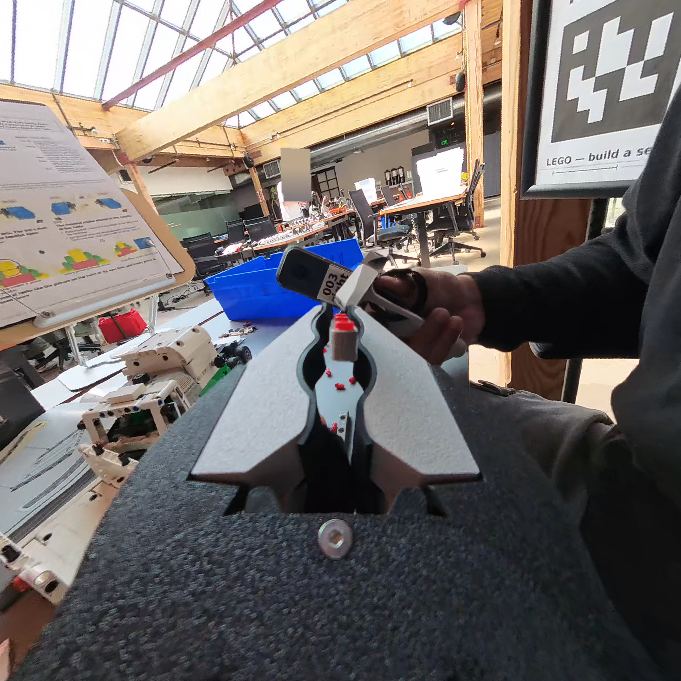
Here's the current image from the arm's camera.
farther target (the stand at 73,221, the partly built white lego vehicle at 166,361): The stand.
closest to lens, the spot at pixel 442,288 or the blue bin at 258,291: The spot at pixel 442,288.
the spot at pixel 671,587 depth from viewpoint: 8 inches.
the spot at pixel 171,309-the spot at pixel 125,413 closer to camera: The spot at pixel 125,413.
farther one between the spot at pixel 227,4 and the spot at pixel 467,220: The spot at pixel 227,4.
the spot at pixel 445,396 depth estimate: 3 inches.
